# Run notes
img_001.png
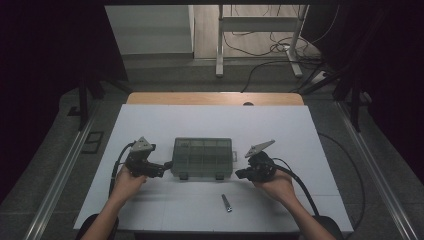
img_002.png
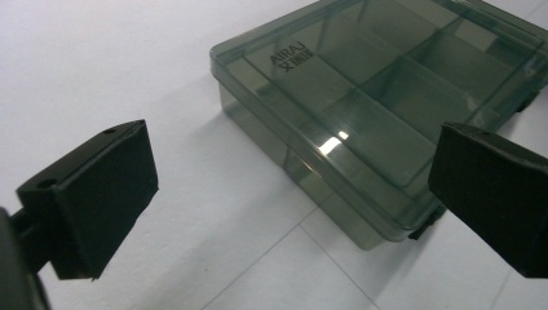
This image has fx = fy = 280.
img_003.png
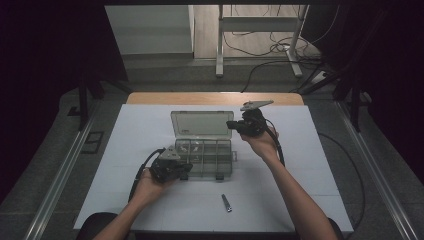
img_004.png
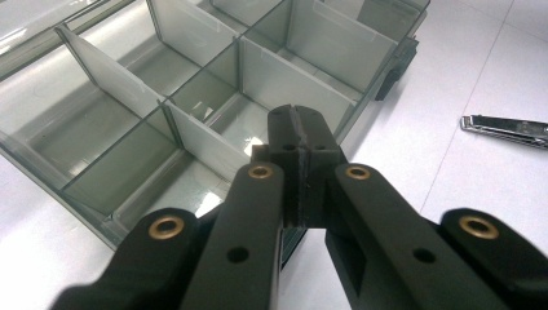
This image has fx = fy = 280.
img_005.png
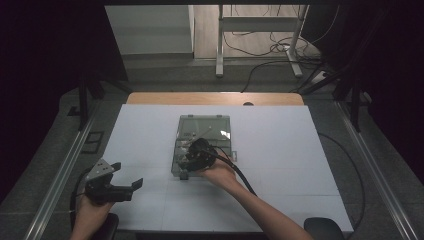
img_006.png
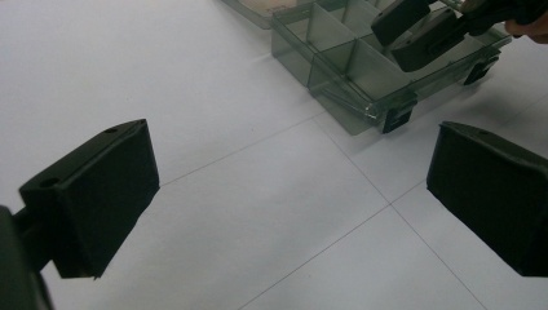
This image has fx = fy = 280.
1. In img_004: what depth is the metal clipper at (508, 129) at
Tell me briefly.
From where the picture was taken, the metal clipper at (508, 129) is about 16.6 cm away.
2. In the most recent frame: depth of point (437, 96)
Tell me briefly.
Seen from the camera, point (437, 96) lies at a depth of 26.8 cm.
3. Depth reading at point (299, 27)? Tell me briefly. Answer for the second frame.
Relative to the camera, point (299, 27) sits at a depth of 18.7 cm.
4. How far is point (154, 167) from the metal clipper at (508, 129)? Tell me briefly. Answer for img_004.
The segment joining point (154, 167) and the metal clipper at (508, 129) has a length of 20.1 cm.
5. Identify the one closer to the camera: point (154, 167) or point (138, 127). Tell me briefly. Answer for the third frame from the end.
The nearer to the camera, of point (154, 167) and point (138, 127), is point (138, 127).
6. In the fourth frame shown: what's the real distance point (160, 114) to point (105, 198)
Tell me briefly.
The estimated distance from point (105, 198) to point (160, 114) is 4.3 cm.
